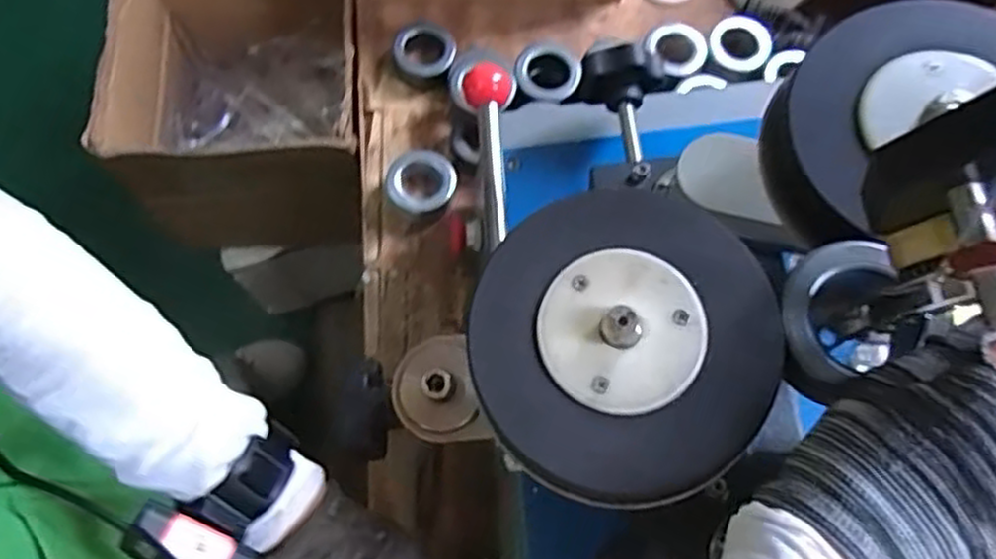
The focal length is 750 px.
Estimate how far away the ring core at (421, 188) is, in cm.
77.5
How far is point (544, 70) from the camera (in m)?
0.768
